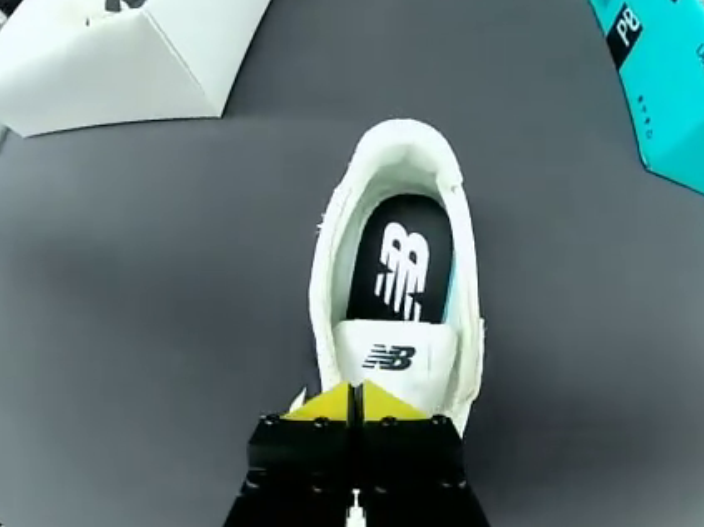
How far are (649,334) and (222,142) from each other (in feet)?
1.36

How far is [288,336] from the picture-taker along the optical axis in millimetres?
244

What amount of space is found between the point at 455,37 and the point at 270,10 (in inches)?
7.96

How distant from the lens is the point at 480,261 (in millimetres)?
242

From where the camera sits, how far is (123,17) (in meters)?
0.14

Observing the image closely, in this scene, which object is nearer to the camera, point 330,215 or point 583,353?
point 330,215

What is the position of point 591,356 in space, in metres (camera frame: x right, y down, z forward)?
(0.188, 0.075, 0.222)

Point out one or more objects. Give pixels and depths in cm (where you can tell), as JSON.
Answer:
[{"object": "shoe tongue", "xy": [386, 356]}, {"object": "black insole", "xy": [400, 263], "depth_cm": 20.4}]

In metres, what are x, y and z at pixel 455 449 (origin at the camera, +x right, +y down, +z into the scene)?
(0.023, 0.042, 0.068)

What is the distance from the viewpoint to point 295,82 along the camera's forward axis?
282 millimetres

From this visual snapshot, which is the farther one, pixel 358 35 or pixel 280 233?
pixel 358 35

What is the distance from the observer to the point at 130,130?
0.29m

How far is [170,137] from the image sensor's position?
283 mm

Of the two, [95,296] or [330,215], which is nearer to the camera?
[330,215]

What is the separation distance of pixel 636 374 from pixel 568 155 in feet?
0.66

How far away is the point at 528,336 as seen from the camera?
0.755 ft

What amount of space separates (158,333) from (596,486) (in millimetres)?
394

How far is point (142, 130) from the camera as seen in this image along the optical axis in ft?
0.94
